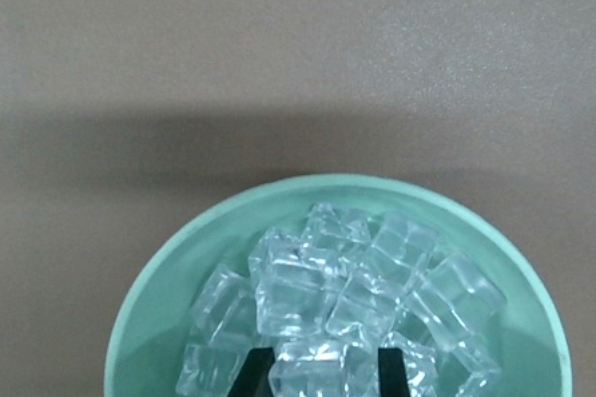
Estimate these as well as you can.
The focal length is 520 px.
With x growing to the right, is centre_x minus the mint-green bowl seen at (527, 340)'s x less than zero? Yes
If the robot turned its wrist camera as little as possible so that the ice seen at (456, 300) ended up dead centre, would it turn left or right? Right
